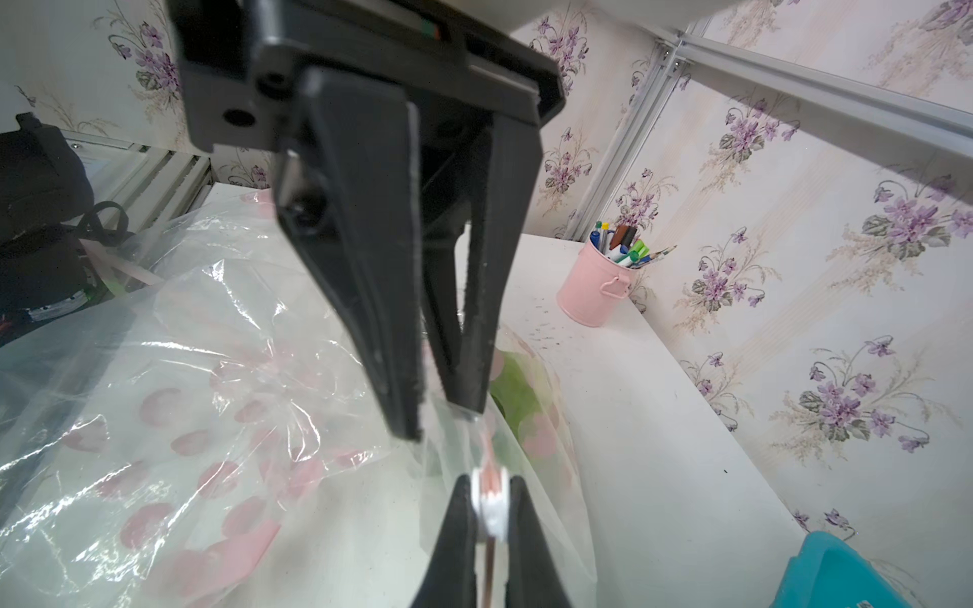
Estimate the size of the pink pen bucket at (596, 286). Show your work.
Real span ≈ 10.9 cm
Edges: (577, 322), (610, 261)
Apparent span = √((610 - 577)² + (322 - 261)²) = 69 px
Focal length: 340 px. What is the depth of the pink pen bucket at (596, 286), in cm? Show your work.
Depth = focal length · real span / apparent span = 340 · 10.9 / 69 = 53.7 cm
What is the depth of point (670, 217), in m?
0.640
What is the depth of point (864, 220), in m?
0.415
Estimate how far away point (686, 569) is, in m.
0.330
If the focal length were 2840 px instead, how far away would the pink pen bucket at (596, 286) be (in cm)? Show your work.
Depth = focal length · real span / apparent span = 2840 · 10.9 / 69 = 448.6 cm
